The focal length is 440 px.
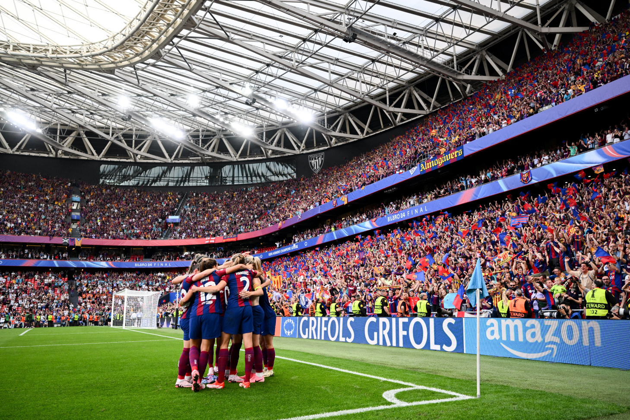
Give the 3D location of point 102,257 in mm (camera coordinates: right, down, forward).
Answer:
(-24803, 5559, 50906)

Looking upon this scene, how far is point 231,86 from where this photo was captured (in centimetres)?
3077

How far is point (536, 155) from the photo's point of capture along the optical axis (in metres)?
23.1

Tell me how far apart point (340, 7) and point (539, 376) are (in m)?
20.1

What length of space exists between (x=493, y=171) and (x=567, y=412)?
21441mm

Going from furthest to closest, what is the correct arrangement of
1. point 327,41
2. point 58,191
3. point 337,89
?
point 58,191, point 337,89, point 327,41

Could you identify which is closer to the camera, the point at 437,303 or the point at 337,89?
the point at 437,303

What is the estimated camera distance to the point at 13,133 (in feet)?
155

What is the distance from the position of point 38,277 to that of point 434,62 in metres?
42.6

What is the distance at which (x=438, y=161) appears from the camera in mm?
27531

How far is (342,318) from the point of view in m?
16.8

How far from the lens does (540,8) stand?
24.0 m

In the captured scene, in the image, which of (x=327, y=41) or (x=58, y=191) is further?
(x=58, y=191)

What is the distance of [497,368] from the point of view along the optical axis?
8523 mm

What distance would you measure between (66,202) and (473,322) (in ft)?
167

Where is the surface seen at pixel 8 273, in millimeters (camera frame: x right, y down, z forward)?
(-31488, 6506, 44938)

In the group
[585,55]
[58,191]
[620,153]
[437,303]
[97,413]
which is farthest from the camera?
[58,191]

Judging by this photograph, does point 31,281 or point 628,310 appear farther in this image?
point 31,281

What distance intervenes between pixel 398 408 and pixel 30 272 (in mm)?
51778

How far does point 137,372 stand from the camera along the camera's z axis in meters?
8.42

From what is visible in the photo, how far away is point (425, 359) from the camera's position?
34.0 feet

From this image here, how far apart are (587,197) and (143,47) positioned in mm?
24385

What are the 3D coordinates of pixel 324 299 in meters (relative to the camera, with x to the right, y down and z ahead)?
(0.44, 4.37, 21.42)
